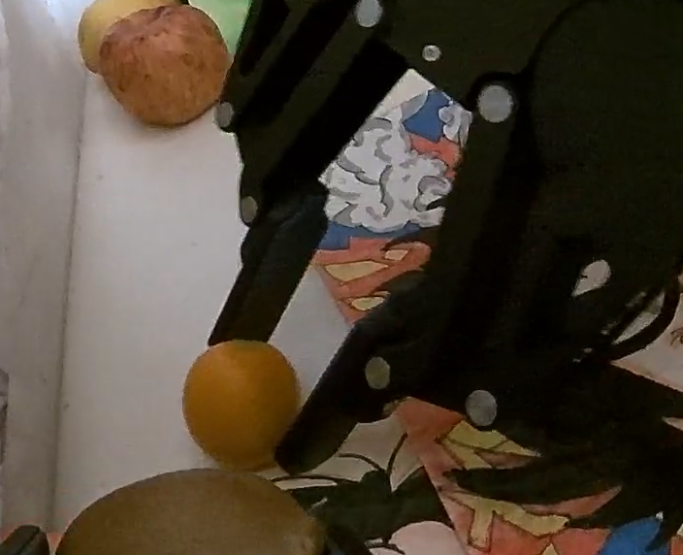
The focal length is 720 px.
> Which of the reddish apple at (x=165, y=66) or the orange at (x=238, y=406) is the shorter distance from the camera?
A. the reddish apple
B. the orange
B. the orange
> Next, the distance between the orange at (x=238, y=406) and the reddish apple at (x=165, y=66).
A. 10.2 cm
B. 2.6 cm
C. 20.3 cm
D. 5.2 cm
C. 20.3 cm
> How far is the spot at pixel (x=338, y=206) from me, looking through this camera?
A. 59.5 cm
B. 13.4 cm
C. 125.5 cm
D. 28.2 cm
D. 28.2 cm
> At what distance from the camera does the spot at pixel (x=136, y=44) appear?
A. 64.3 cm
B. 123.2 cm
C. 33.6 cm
C. 33.6 cm
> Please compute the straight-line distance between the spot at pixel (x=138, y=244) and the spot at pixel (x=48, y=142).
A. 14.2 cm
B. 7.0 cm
B. 7.0 cm
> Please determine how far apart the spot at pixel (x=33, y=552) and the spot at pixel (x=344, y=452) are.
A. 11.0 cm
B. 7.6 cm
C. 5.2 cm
A. 11.0 cm
